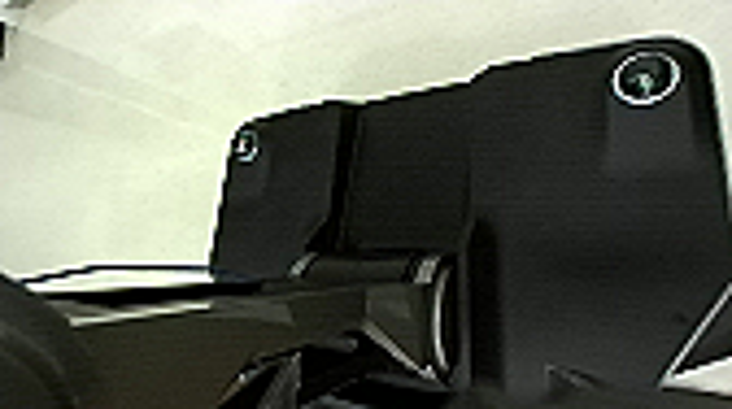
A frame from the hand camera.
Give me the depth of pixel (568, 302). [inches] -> 15
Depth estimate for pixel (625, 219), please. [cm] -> 38
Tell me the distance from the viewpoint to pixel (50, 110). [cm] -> 155
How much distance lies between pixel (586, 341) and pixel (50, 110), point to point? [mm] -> 1934
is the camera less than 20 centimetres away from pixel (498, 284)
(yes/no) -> No.
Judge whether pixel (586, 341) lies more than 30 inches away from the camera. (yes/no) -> No.
